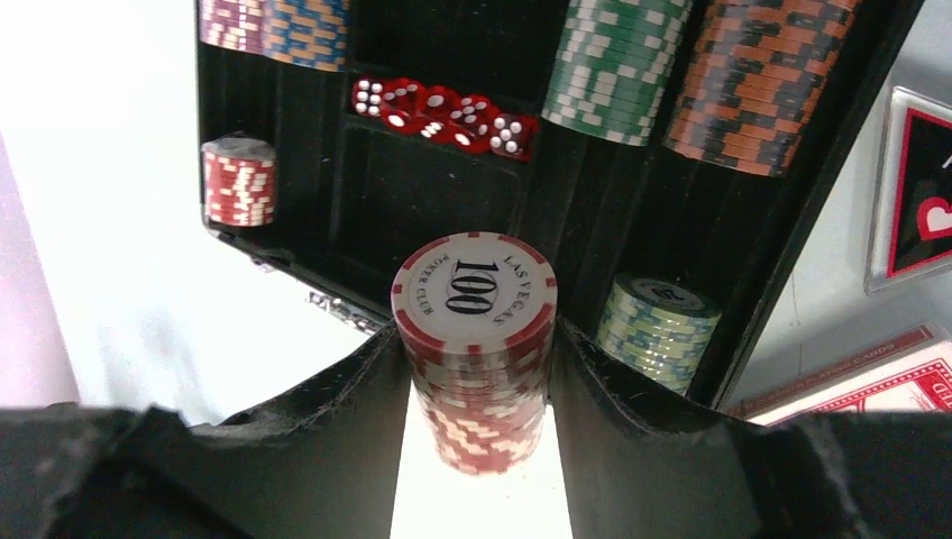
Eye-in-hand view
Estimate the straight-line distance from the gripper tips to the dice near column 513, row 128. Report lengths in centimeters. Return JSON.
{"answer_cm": 8.7}
